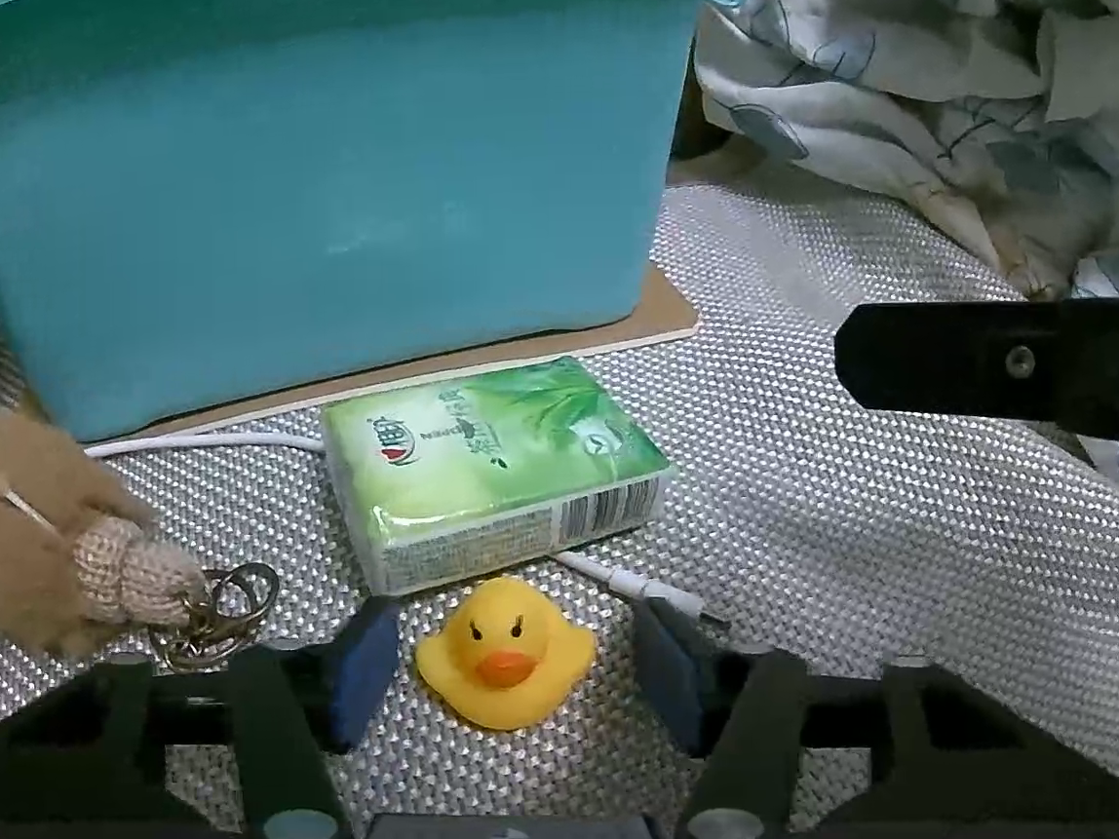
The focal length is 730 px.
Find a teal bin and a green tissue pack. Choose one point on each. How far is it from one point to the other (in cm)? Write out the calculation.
Teal bin: at (301, 148), depth ≈ 17.2 cm
Green tissue pack: at (491, 475), depth ≈ 16.5 cm
Difference in the image plane ≈ 9.7 cm
Depth difference = 17.2 - 16.5 = 0.7 cm
Total distance = √(difference in the image plane² + depth difference²) = √(9.7² + 0.7²) = 9.7 cm
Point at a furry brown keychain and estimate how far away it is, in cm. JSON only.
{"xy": [38, 538], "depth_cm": 13.4}
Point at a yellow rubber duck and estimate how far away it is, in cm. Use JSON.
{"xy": [508, 655], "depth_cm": 14.0}
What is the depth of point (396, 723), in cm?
14.9
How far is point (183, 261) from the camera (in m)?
0.182
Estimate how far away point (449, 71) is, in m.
0.170
